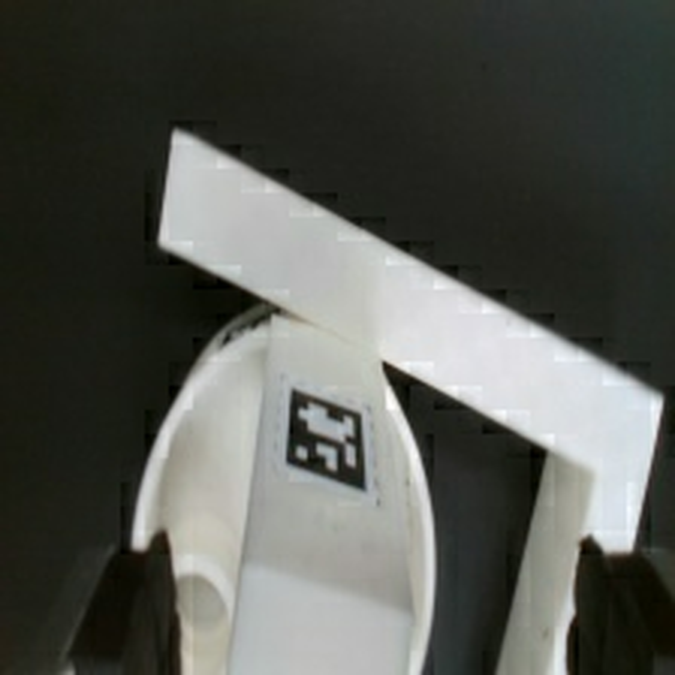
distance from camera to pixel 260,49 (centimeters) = 17.1
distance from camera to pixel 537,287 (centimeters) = 18.9
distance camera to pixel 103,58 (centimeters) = 16.7
